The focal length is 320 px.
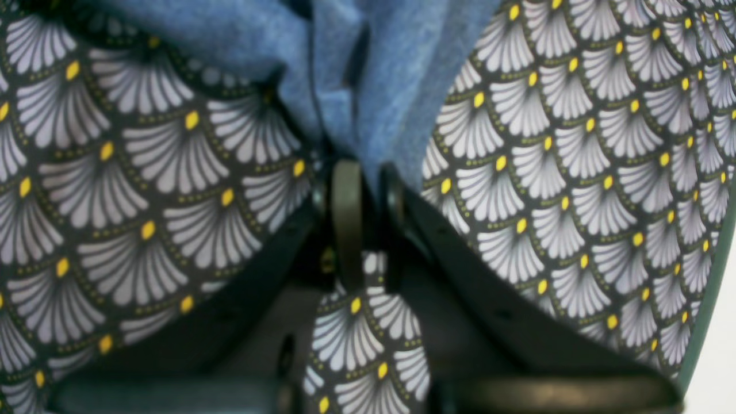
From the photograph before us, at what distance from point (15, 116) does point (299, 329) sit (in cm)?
11.3

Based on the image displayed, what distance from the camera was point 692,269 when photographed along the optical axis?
0.536 feet

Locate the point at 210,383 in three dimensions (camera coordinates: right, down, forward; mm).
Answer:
(-20, 22, 39)

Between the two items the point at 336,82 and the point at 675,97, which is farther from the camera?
the point at 675,97

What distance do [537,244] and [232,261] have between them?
128 mm

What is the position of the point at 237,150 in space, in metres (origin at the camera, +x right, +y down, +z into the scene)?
(-0.047, -0.020, 0.112)

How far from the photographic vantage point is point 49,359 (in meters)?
0.101

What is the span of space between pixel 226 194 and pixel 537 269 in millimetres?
134

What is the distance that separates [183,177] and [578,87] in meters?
0.172

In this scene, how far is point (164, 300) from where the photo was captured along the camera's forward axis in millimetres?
109

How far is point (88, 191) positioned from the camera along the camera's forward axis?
102mm

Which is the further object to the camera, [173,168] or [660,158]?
[660,158]

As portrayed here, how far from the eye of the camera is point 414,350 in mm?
131

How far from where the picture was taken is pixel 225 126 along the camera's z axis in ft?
0.365

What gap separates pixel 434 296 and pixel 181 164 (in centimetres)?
9.4

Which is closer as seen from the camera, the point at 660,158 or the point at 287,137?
the point at 287,137

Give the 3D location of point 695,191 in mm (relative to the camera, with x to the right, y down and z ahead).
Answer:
(171, -9, 162)

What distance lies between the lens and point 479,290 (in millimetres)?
63

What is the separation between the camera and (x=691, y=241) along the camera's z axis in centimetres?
16.3

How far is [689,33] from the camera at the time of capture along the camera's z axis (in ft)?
0.525

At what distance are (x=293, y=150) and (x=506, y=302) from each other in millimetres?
88
